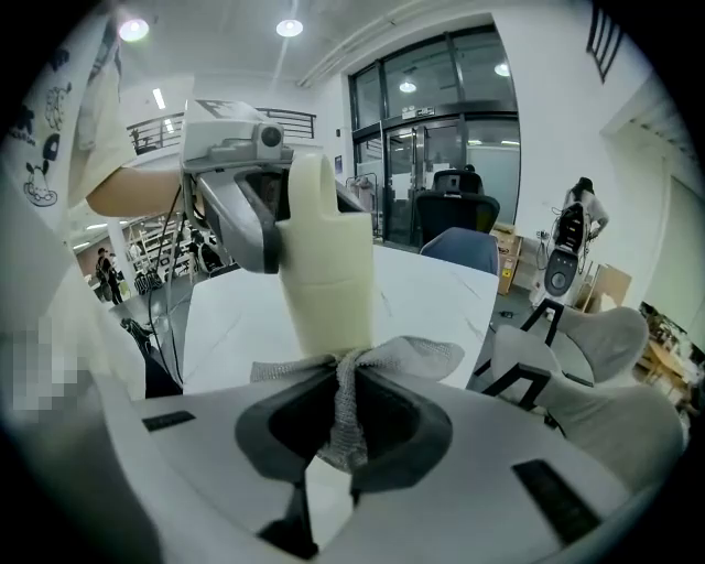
**Question:** Depth reading at the bunched grey knitted cloth at column 346, row 375?
**Answer:** around 0.09 metres

**Question:** Find the depth of the point at column 481, row 217.
**Answer:** around 0.75 metres

**Question:** Which is the far one, the point at column 323, row 147 or the point at column 445, row 147?
**Answer:** the point at column 323, row 147

